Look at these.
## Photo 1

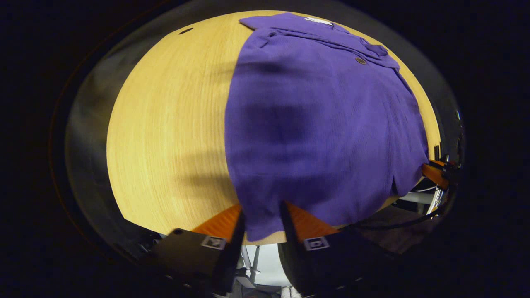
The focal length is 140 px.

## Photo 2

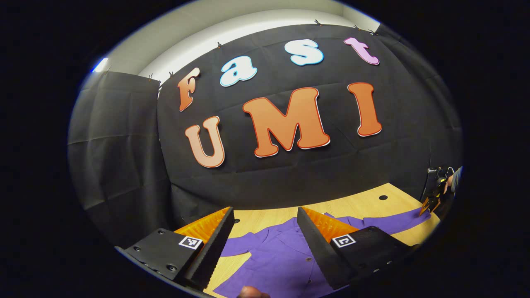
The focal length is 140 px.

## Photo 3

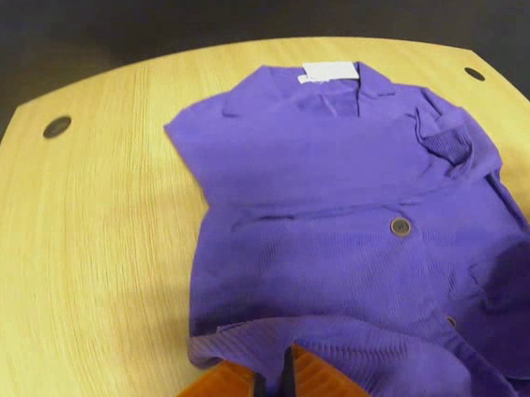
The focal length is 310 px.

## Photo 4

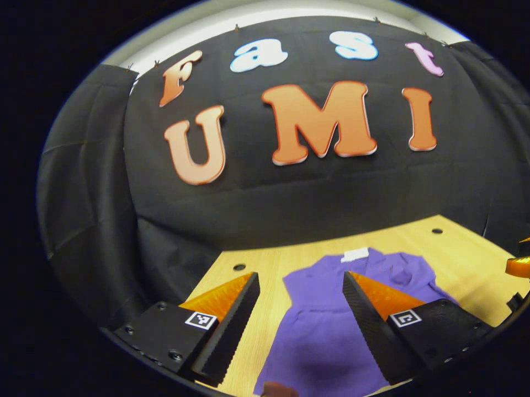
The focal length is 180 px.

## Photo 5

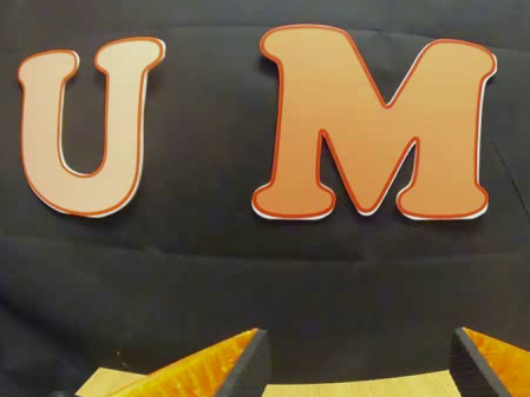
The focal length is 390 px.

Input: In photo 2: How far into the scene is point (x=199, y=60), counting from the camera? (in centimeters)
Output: The depth of point (x=199, y=60) is 71.4 cm.
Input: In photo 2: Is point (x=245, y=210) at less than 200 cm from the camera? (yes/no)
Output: yes
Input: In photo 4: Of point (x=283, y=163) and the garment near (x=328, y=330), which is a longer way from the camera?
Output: Between point (x=283, y=163) and the garment near (x=328, y=330), the object deeper in the scene is point (x=283, y=163).
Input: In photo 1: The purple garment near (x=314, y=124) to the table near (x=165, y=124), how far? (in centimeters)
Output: Taking depth into account, the purple garment near (x=314, y=124) and the table near (x=165, y=124) are 19.6 cm apart.
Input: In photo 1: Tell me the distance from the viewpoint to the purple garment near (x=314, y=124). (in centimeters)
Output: The estimated depth of the purple garment near (x=314, y=124) from the camera is 13.8 cm.
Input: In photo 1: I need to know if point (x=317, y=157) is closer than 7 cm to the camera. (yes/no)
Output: no
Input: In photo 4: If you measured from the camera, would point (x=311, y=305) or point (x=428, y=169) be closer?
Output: Between point (x=311, y=305) and point (x=428, y=169), the one more in the foreground is point (x=311, y=305).
